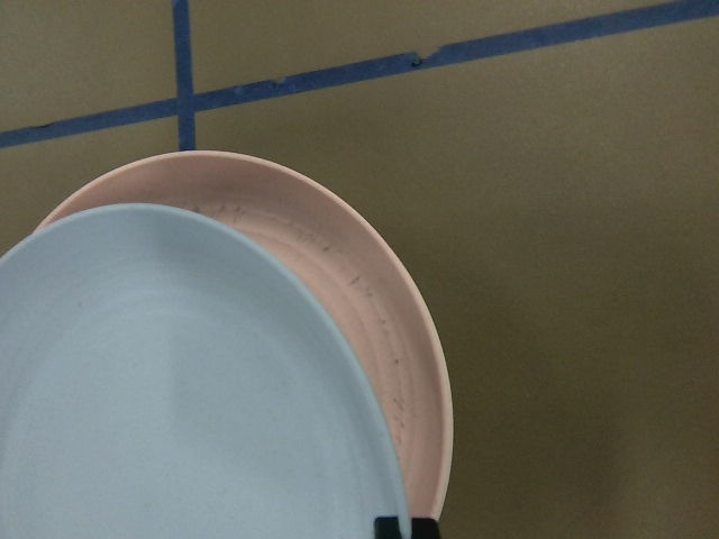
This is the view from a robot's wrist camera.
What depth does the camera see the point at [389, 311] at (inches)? 8.6 in or so.
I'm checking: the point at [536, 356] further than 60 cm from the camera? no
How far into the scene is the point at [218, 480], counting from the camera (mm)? Roughly 190 mm from the viewpoint.
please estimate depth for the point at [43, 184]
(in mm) The depth is 303 mm.
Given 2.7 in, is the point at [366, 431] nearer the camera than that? no
